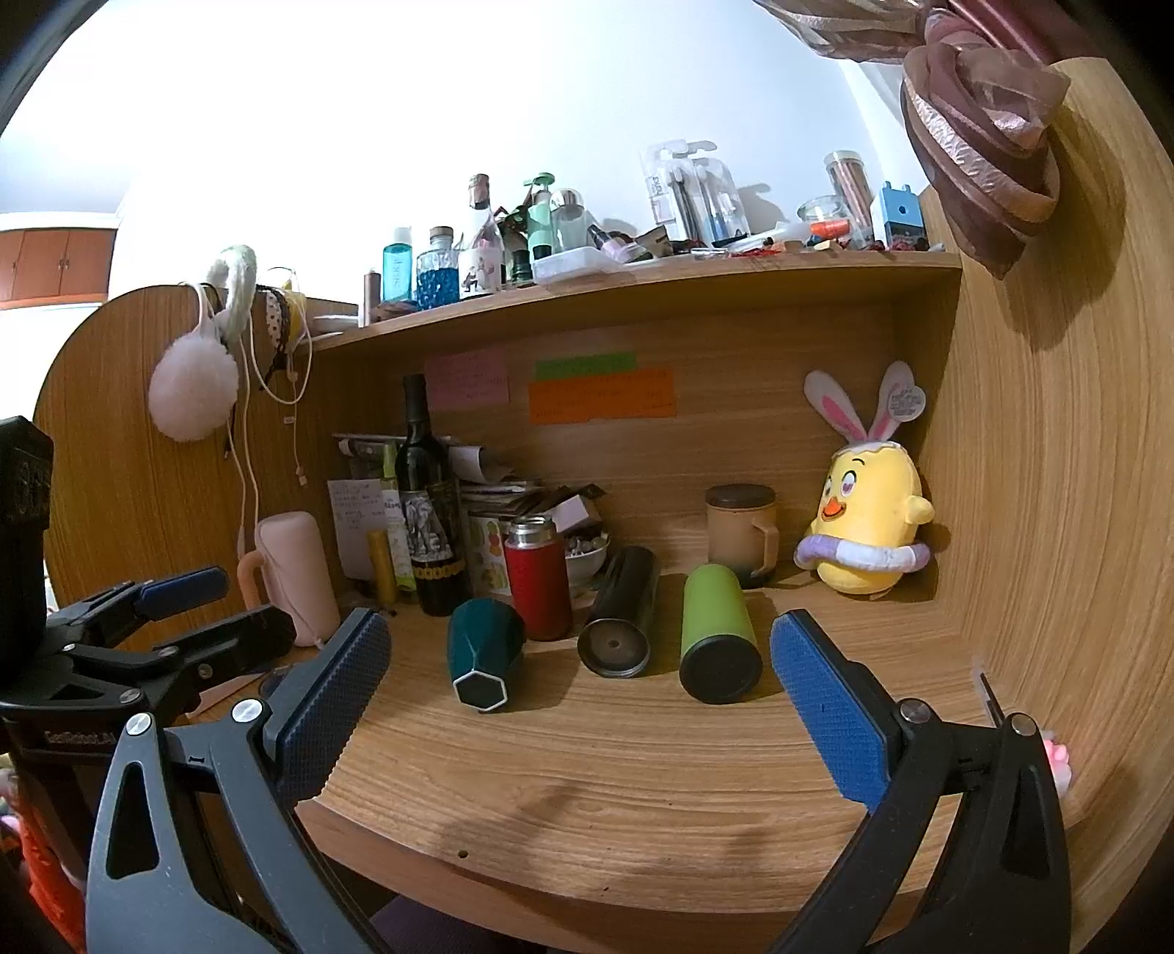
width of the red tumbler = 59 mm
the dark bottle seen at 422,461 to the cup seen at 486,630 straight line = 232 mm
